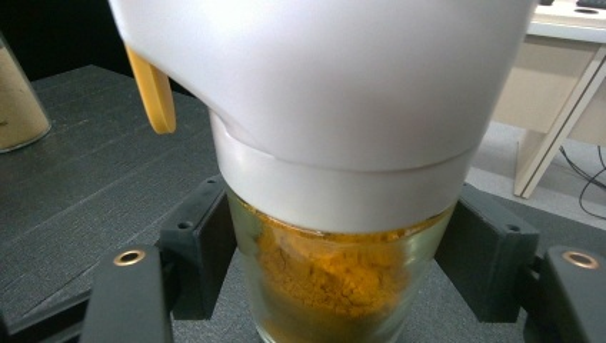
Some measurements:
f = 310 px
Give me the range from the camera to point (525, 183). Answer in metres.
1.47
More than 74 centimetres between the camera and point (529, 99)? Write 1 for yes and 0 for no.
1
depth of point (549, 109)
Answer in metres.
1.26
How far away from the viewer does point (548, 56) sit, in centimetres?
118
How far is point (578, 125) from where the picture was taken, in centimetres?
123
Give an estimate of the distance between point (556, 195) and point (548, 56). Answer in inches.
29
